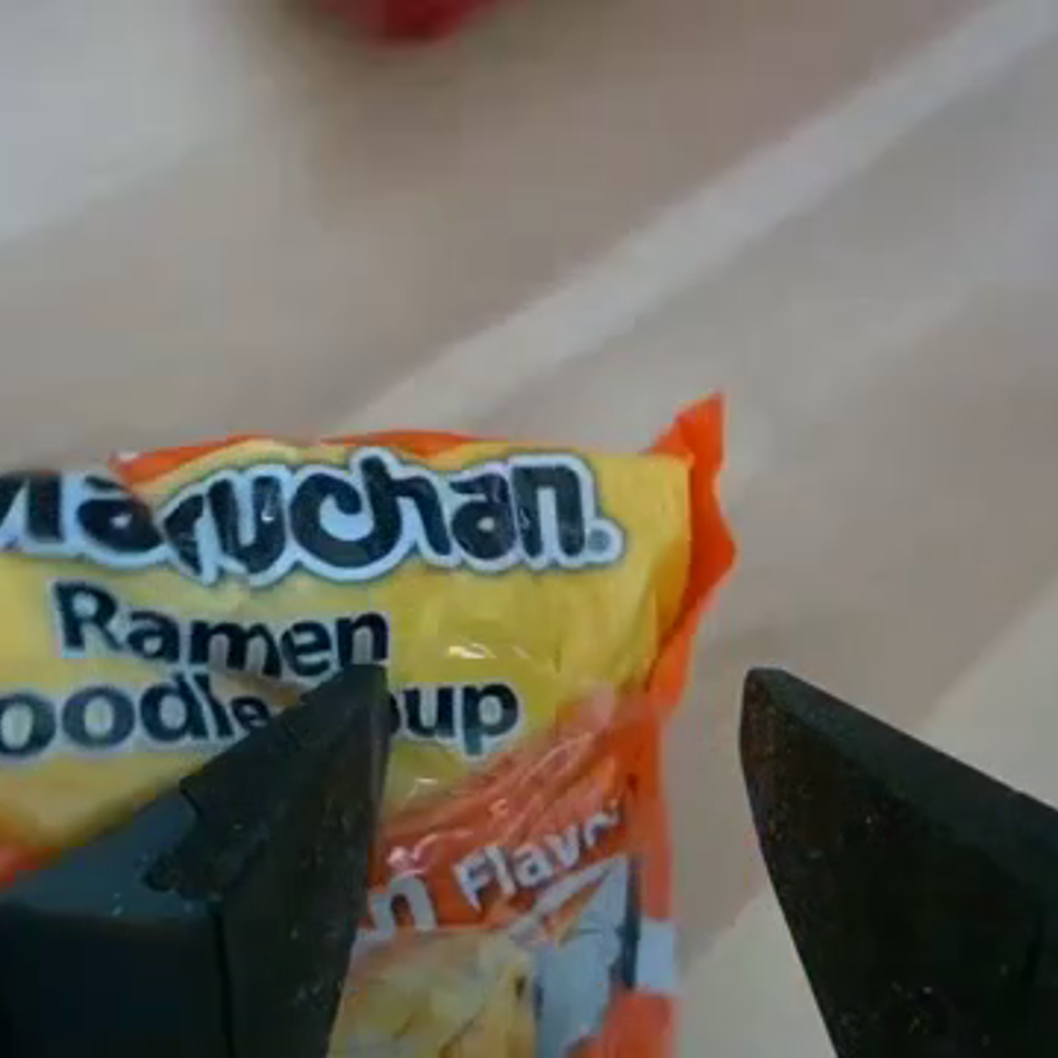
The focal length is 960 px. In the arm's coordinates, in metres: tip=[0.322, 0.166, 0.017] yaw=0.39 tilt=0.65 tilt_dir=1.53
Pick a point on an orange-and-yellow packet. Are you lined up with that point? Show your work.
Orange-and-yellow packet: at (139, 662)
Going straight down, the gripper lands at: (557, 704)
Offset right in the image ≈ -0.046 m
Offset up in the image ≈ 0.004 m
Image right, in the arm's axes = (cos(yaw), sin(yaw)) = (cos(0.39), sin(0.39)) = (0.925, 0.380)
Image up, in the arm's axes = (-sin(yaw), cos(yaw)) = (-0.380, 0.925)
Move = offset right · image right + offset up · image up = -0.046 · (0.925, 0.380) + 0.004 · (-0.380, 0.925) = (-0.044, -0.014) m
New position = tip + move = (0.322, 0.166) + (-0.044, -0.014) = (0.278, 0.152) m
Distance to move = √((-0.044)² + (-0.014)²) = 0.046 m
Lined up (within 0.02 m)? 0.046 ≥ 0.02, so no
